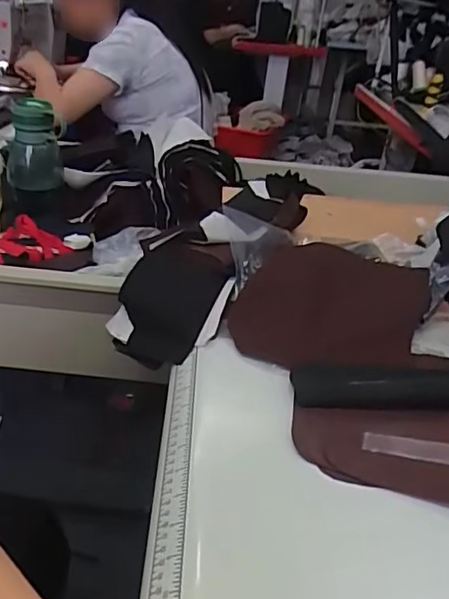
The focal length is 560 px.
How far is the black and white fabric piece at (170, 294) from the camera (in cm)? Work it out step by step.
Endpoints: (196, 243), (145, 365)
Actual size: about 14.6 cm
Size in pixels = sqrt((196 - 145)^2 + (365 - 243)^2) = 132 px
Depth = focal length * actual size / size in pixels = 560 * 14.6 / 132 = 61.9 cm
